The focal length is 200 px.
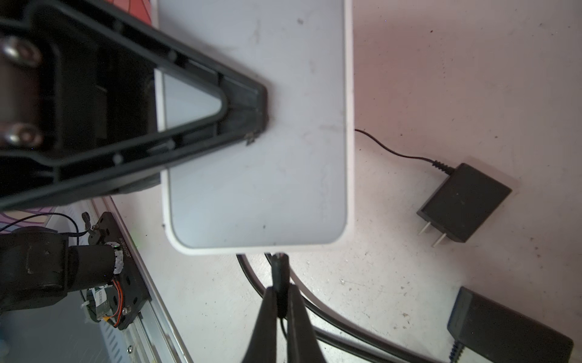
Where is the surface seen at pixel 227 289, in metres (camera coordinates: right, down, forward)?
(-0.066, 0.129, 0.258)

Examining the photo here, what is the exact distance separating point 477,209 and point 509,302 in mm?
70

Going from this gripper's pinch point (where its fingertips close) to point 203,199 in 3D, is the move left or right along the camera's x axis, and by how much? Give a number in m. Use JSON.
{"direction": "left", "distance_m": 0.026}

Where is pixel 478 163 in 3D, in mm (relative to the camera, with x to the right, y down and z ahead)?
(173, -14, 176)

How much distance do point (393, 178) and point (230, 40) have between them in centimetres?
19.0

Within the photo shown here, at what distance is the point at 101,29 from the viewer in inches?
2.30

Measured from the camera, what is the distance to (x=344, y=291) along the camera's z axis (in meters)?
0.20

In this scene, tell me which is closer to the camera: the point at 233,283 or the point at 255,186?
the point at 255,186

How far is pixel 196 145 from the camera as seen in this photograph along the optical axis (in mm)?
65

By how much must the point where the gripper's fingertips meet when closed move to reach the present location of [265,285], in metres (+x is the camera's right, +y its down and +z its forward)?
(-0.015, 0.063, 0.143)

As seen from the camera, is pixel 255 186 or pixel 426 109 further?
pixel 426 109

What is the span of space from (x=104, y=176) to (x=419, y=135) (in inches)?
9.41

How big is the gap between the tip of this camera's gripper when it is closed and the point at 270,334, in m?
0.03

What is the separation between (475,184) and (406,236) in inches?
2.55

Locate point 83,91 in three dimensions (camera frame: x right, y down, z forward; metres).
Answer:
(-0.066, -0.028, 0.068)

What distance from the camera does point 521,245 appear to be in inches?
6.13

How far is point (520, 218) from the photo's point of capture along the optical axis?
0.521 feet

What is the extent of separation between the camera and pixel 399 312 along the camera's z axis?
179mm

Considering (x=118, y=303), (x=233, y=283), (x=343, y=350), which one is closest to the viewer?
(x=343, y=350)

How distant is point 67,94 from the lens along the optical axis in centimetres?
6.4

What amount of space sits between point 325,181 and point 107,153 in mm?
68

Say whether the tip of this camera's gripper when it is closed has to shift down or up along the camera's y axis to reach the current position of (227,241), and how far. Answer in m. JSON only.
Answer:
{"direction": "up", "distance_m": 0.030}

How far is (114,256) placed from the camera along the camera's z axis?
33.8 cm

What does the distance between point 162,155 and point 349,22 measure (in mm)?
75

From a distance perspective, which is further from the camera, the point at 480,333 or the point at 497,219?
the point at 497,219

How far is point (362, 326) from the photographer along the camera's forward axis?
7.43 inches

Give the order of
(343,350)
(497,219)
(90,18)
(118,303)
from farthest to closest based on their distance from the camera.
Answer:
(118,303)
(343,350)
(497,219)
(90,18)
